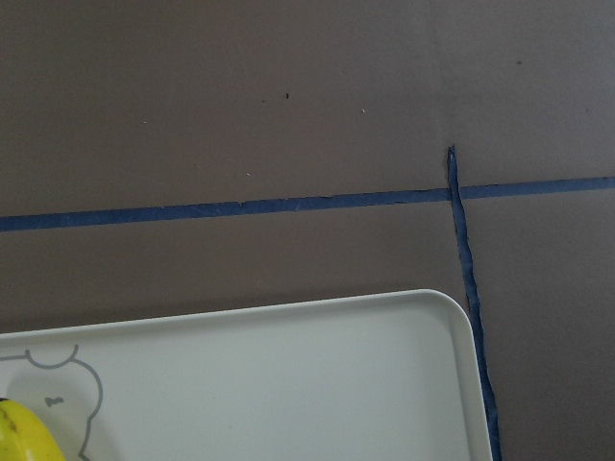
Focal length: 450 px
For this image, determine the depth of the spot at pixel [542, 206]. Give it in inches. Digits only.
14.2
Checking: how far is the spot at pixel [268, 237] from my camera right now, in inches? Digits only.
12.7
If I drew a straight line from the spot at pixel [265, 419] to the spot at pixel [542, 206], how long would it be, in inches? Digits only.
10.6
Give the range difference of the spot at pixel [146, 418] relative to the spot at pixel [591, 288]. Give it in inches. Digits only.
-2.7
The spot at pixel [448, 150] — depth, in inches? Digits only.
14.0
